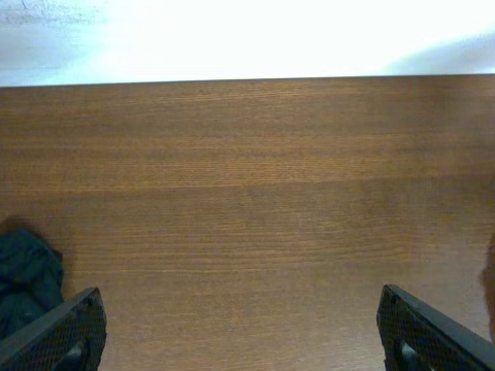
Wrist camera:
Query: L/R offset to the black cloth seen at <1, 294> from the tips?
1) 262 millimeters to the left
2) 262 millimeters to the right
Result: 1) 262 millimeters to the left
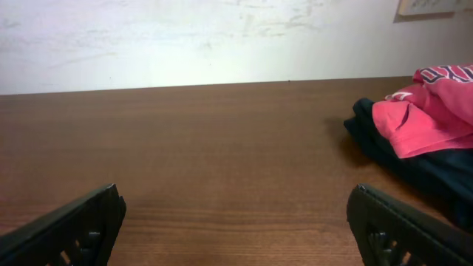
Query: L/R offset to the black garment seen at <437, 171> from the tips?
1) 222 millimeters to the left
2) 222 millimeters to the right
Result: 2) 222 millimeters to the right
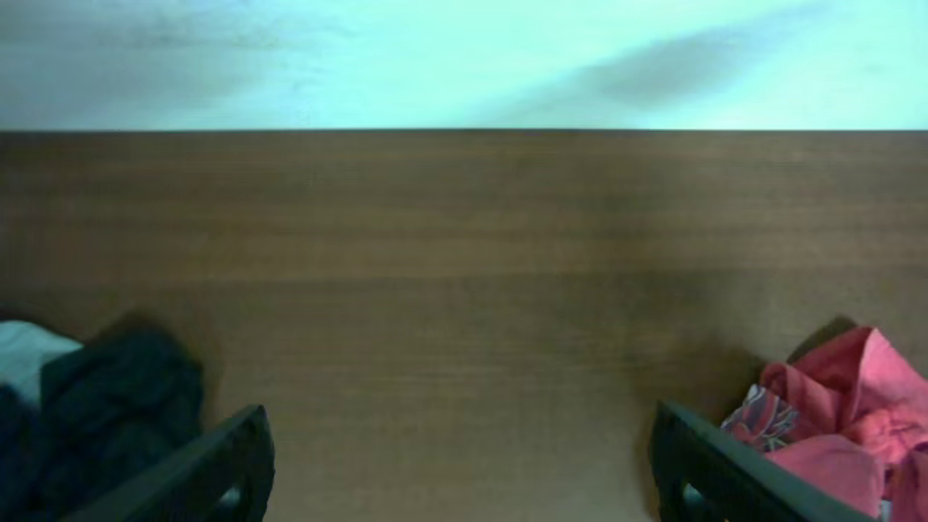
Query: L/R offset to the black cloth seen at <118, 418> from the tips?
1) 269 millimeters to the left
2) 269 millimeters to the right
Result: 1) 269 millimeters to the left
